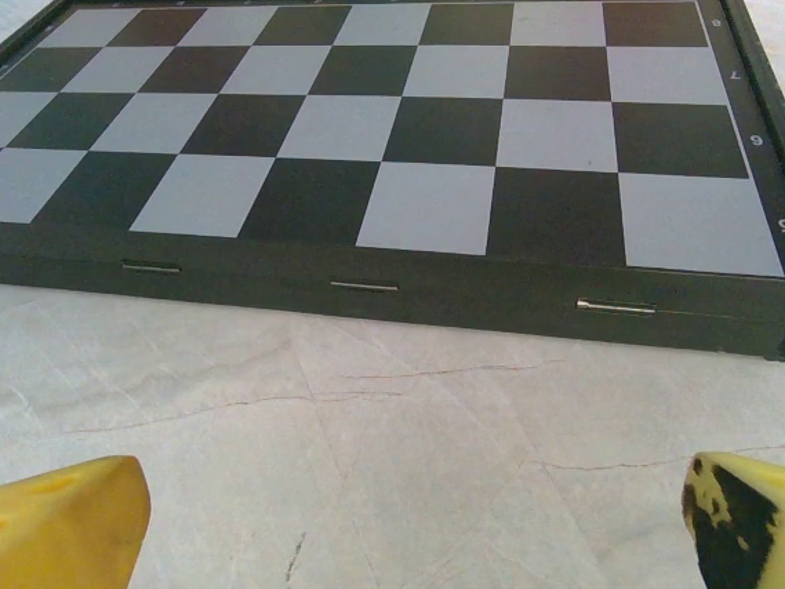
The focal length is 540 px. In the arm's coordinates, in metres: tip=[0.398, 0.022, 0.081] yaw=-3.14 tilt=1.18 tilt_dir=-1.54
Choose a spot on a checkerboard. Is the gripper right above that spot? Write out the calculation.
Checkerboard: pixel (385, 126)
Where the gripper would land: (433, 577)
Error right in the picture ≈ -0.012 m
Error up in the picture ≈ 0.143 m
Picture right, in the arm's axes = (cos(yaw), sin(yaw)) = (cos(-3.14), sin(-3.14)) = (-1.000, -0.002)
Picture up, in the arm's axes = (-sin(yaw), cos(yaw)) = (0.002, -1.000)
Move = error right × picture right + error up × picture up = -0.012 × (-1.000, -0.002) + 0.143 × (0.002, -1.000) = (0.012, -0.143) m
Goal = tip + move = (0.398, 0.022) + (0.012, -0.143) = (0.410, -0.121) m
Distance to move = √(0.012² + (-0.143)²) = 0.144 m
Lined up (within 0.02 m)? 0.144 ≥ 0.02, so no
